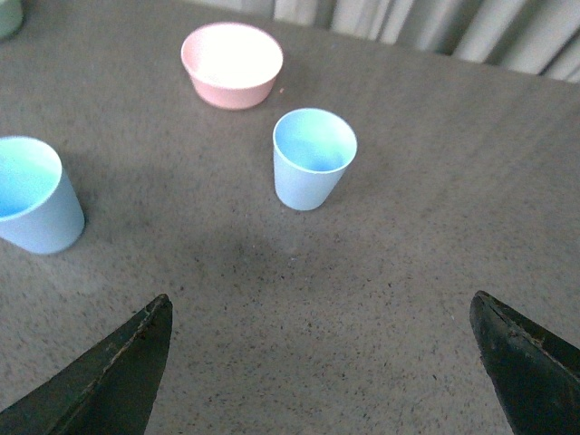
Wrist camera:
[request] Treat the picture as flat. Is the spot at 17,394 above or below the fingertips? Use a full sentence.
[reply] The spot at 17,394 appears below the fingertips in the picture.
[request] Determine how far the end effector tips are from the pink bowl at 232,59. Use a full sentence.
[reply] From the end effector fingertips to the pink bowl at 232,59 it is 0.448 m.
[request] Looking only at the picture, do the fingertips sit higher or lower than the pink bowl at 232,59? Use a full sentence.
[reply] The fingertips are lower in the picture.
